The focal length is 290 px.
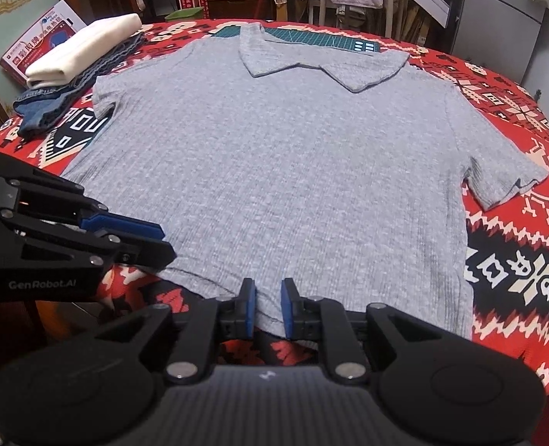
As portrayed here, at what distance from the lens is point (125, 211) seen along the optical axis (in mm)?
214

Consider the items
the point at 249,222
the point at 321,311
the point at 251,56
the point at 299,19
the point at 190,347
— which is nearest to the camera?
the point at 190,347

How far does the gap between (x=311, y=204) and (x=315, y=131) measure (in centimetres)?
8.9

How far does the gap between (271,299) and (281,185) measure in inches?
3.61

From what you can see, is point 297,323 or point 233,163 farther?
point 233,163

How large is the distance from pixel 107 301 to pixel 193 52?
0.386 metres

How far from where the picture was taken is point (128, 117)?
0.290 meters

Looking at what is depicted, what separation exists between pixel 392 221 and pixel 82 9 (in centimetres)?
347.6

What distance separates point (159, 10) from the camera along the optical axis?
1.878 m

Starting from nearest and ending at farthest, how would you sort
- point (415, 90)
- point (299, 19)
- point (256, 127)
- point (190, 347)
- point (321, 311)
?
point (190, 347) < point (321, 311) < point (256, 127) < point (415, 90) < point (299, 19)

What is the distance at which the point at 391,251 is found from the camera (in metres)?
0.188

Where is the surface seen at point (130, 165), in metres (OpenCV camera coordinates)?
(-0.136, -0.054, 0.245)

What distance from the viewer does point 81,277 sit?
10.7 centimetres

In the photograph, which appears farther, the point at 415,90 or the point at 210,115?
the point at 415,90

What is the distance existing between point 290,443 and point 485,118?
41.3 centimetres

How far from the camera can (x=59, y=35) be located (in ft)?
3.374

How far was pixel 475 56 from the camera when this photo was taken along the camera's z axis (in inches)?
44.13

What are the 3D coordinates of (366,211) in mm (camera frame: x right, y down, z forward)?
(69, -8, 207)

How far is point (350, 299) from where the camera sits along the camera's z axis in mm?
169

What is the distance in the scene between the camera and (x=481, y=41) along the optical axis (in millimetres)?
1034

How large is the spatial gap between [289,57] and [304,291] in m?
0.325

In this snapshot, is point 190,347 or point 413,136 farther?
point 413,136

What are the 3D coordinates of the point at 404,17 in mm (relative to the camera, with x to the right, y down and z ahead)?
(744, -1149, 1187)
